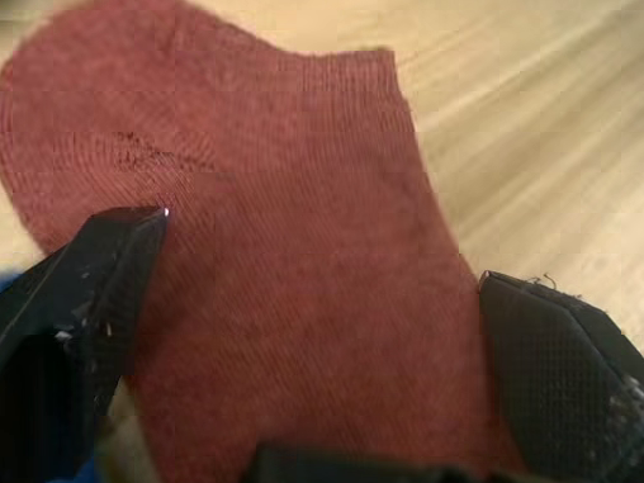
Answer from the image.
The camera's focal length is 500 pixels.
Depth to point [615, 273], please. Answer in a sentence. Along the camera's viewing axis, point [615, 273] is 12.6 cm out.
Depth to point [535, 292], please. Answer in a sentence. Along the camera's viewing axis, point [535, 292] is 9.9 cm out.
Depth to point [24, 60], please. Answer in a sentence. Along the camera's viewing axis, point [24, 60] is 11.0 cm out.
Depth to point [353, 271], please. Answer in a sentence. Along the camera's viewing axis, point [353, 271] is 10.2 cm out.
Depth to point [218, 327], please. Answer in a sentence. Along the camera's viewing axis, point [218, 327] is 9.5 cm out.
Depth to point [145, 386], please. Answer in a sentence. Along the camera's viewing axis, point [145, 386] is 8.8 cm out.
